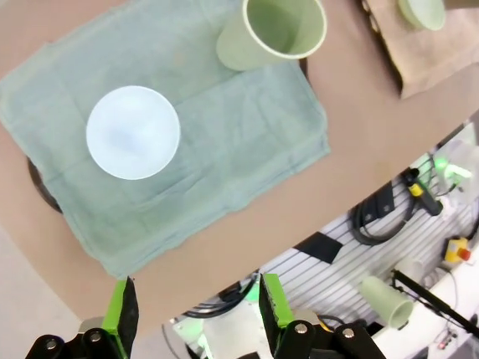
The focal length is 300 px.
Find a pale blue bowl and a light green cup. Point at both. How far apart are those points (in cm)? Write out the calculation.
Pale blue bowl: pixel (131, 132), depth ≈ 35.5 cm
Light green cup: pixel (275, 31), depth ≈ 33.1 cm
Offset in the image plane ≈ 21.7 cm
Depth offset = 35.5 − 33.1 = 2.4 cm
Total distance = √(offset in the image plane² + depth offset²) = √(21.7² + 2.4²) = 21.8 cm
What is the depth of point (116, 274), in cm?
45.9
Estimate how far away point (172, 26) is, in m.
0.37
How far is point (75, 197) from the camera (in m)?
0.41
